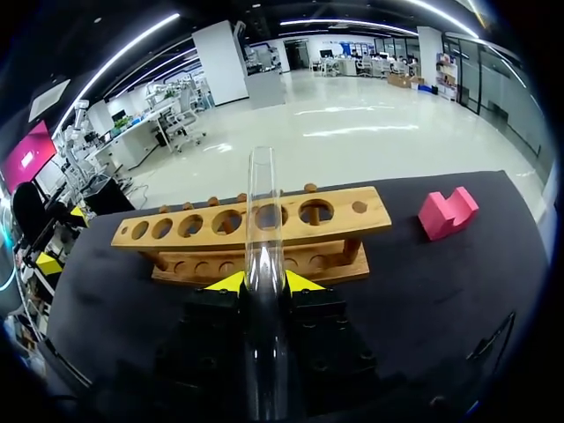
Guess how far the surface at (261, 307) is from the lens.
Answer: About 8.4 cm.
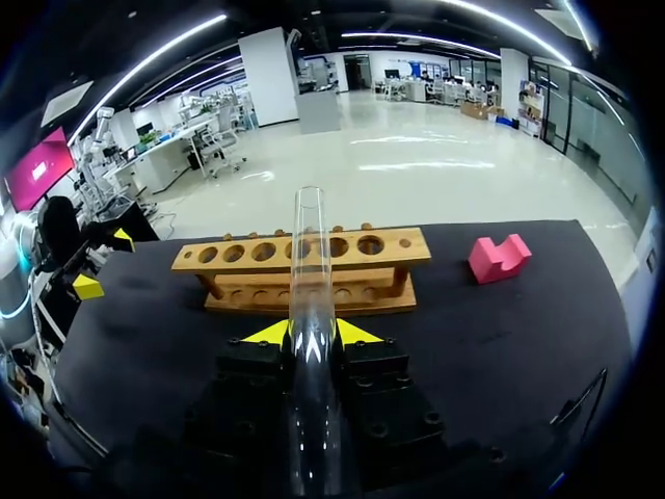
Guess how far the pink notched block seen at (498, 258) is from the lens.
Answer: About 18.7 cm.
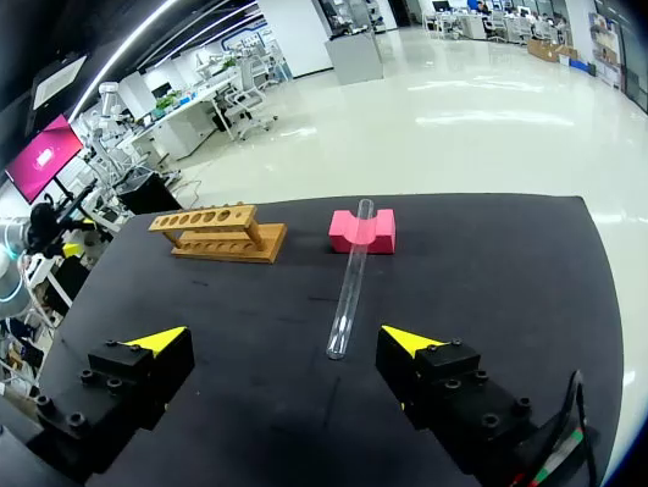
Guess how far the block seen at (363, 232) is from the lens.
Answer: About 32.5 cm.
